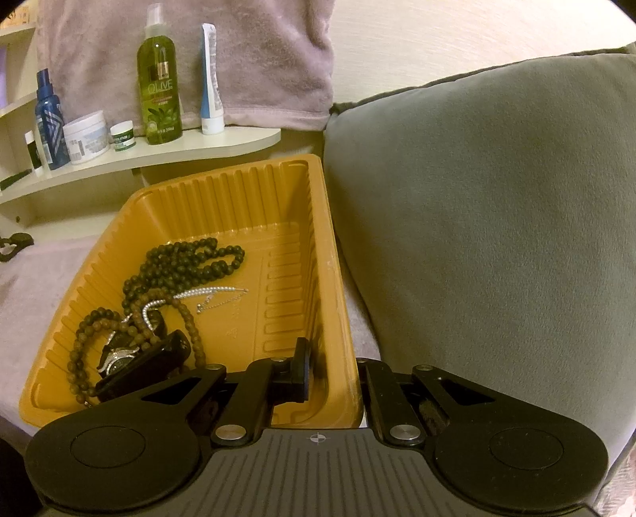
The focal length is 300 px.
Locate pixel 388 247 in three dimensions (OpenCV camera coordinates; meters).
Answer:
(0.048, -0.018, 0.206)

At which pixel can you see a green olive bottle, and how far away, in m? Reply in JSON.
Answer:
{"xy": [158, 84], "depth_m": 0.244}

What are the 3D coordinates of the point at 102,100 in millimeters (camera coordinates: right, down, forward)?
(-288, -228, 263)

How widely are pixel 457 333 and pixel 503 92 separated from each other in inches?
6.00

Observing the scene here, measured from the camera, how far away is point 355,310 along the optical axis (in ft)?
0.811

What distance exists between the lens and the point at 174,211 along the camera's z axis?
0.937 ft

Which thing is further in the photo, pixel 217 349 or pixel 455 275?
pixel 217 349

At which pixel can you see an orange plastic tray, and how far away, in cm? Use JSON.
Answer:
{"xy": [254, 191], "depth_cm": 28.1}

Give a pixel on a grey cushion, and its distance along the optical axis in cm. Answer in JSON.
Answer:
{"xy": [497, 207], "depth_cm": 14.0}

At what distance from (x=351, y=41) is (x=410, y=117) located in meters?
0.219

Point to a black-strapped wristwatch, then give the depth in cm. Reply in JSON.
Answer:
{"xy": [119, 362], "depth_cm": 15.6}

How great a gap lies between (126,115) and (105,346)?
305 millimetres

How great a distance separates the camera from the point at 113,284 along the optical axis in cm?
21.2

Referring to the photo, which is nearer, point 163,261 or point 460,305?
point 460,305

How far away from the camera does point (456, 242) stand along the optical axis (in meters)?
0.161

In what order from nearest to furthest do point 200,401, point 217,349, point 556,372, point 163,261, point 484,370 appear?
point 200,401, point 556,372, point 484,370, point 217,349, point 163,261

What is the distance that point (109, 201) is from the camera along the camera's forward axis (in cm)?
37.5

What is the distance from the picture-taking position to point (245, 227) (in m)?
0.299

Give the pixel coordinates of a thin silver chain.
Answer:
(210, 294)

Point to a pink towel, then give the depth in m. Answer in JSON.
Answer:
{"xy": [194, 52], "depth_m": 0.254}

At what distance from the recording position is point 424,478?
0.128 ft

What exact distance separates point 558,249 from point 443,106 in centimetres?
12.2

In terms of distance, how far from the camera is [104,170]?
0.865ft
